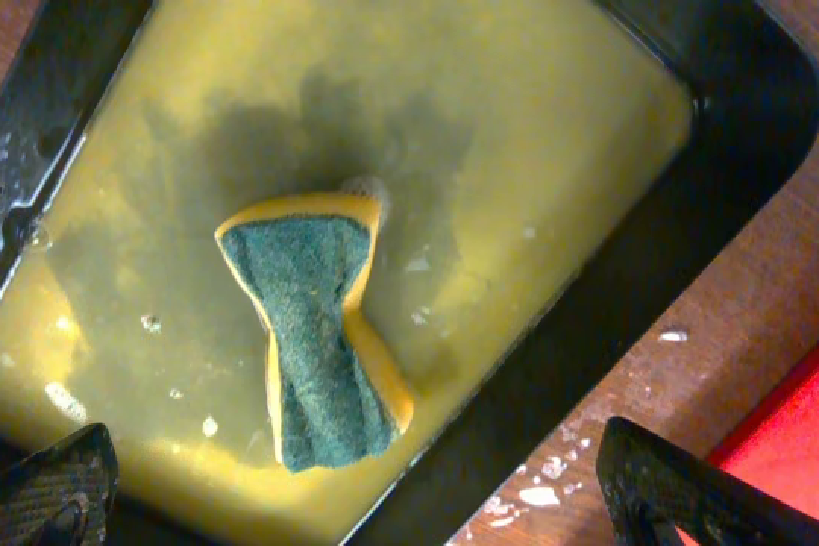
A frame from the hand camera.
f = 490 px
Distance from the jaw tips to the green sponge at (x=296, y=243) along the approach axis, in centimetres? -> 6.5 cm.
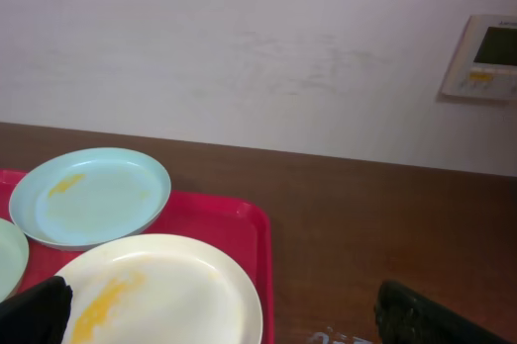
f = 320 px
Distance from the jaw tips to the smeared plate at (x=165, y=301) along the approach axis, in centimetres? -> 14.7 cm.
